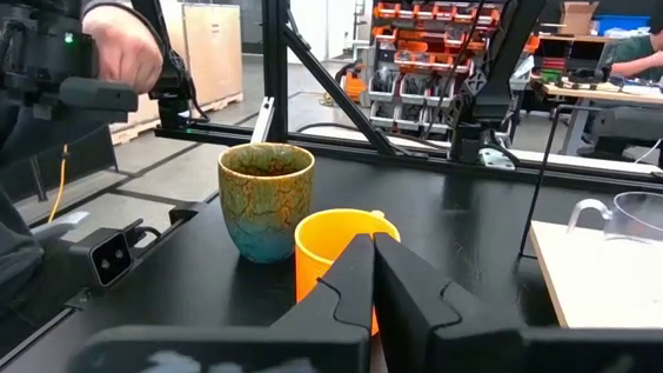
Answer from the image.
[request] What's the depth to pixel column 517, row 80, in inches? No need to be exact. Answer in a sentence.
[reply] From where the picture was taken, pixel column 517, row 80 is about 76 in away.
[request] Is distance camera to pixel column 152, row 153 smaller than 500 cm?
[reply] yep
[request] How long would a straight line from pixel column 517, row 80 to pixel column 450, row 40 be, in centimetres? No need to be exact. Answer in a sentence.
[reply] Pixel column 450, row 40 lies at a distance from pixel column 517, row 80 of about 42 cm.
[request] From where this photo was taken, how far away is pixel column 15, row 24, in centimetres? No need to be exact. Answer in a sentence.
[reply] The z-distance from the camera to pixel column 15, row 24 is 31 cm.
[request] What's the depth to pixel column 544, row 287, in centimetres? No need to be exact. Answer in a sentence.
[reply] From the lens, pixel column 544, row 287 is about 40 cm away.
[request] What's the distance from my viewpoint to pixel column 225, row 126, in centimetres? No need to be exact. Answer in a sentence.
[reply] From the viewpoint of this photo, pixel column 225, row 126 is 81 cm away.
